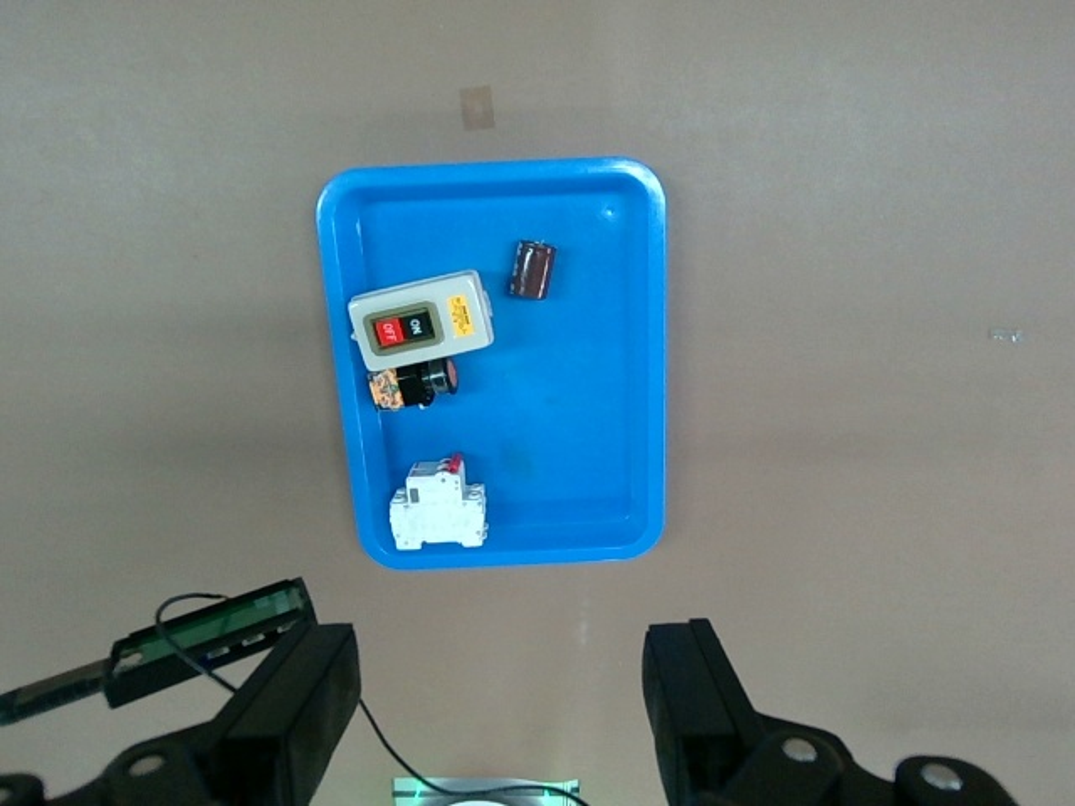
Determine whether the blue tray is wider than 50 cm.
No.
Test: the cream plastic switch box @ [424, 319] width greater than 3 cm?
Yes.
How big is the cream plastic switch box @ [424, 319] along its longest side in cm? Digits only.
10
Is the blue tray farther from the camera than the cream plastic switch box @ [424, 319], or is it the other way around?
blue tray
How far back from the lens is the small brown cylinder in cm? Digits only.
51
